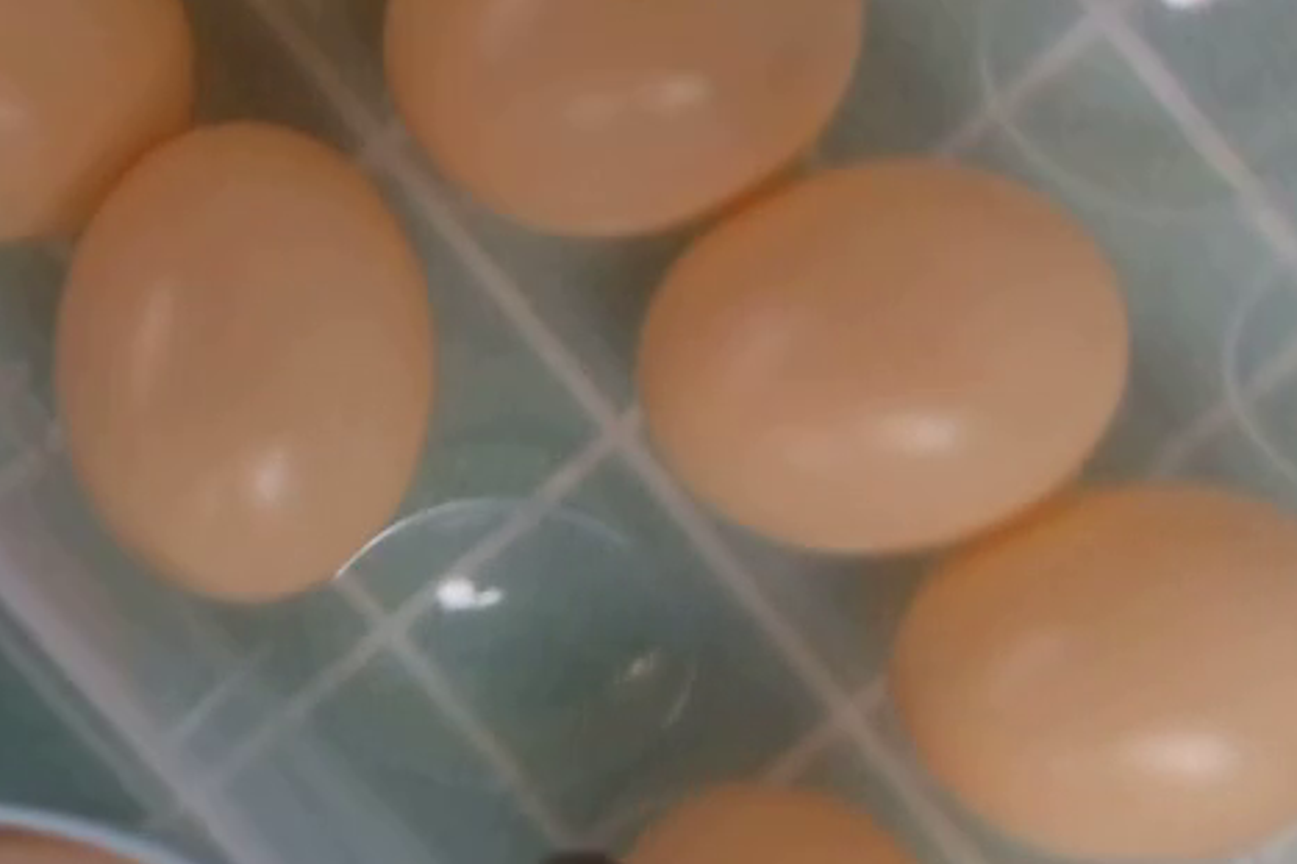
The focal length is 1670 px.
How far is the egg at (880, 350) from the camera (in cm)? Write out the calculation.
Physical size: about 4.3 cm
Opposite edges: (803, 183), (966, 533)
Size in the image = sqrt((966 - 803)^2 + (533 - 183)^2) = 386 px
Depth = focal length * physical size / size in the image = 1670 * 4.3 / 386 = 18.6 cm
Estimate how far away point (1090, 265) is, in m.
0.181
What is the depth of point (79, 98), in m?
0.182
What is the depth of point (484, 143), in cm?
18.0
